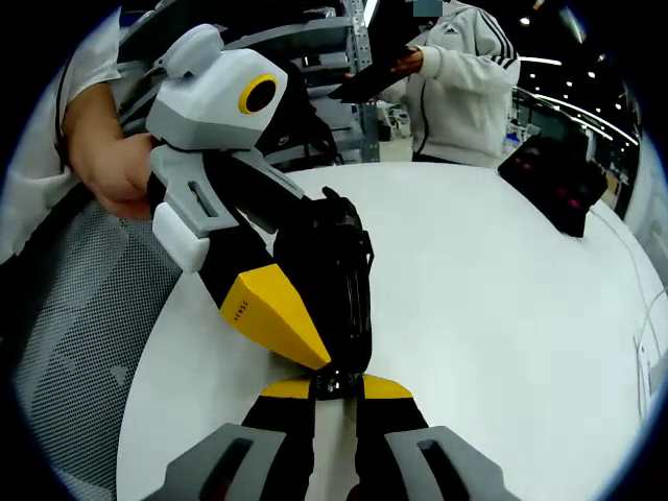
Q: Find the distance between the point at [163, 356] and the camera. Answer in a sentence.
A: The camera is 139 mm from the point at [163, 356].
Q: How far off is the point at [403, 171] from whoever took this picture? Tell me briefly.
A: Estimated at 351 mm.
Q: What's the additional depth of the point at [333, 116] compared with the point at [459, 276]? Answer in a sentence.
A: The point at [333, 116] is farther by 727 mm.
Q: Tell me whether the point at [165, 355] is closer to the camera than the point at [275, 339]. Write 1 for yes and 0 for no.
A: 0
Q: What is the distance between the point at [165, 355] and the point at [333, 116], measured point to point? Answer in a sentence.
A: I'd say 1116 mm.
